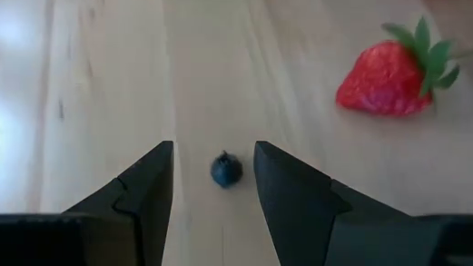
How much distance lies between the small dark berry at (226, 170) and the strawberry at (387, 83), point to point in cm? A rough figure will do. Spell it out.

Eight centimetres.

